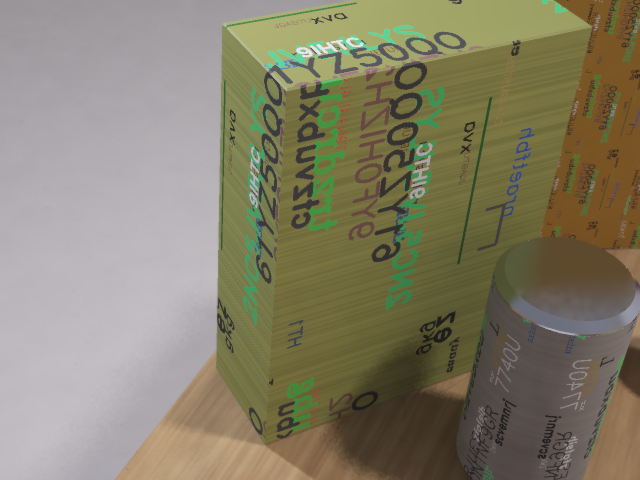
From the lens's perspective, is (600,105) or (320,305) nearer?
(320,305)

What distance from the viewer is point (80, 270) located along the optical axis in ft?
5.77

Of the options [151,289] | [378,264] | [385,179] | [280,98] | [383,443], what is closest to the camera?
[280,98]

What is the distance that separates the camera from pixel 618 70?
2.016 feet

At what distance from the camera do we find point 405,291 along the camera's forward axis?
0.53m

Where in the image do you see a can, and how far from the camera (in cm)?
(546,360), 46.7 cm

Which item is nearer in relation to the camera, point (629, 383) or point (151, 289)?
point (629, 383)

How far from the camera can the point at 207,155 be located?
2.05 meters

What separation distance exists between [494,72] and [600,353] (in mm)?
130

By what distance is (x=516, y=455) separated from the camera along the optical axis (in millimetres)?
506

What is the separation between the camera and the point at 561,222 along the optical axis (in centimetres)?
68.0

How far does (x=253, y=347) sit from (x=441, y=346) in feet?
0.35

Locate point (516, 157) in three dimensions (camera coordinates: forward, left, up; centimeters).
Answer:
(51.1, -9.3, 3.9)

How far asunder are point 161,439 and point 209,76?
1.80m

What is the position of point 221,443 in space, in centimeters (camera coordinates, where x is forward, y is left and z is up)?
(54.7, 5.0, -10.3)

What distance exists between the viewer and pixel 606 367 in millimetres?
473

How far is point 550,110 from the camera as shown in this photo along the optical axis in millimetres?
503

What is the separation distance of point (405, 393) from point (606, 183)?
19.4 centimetres
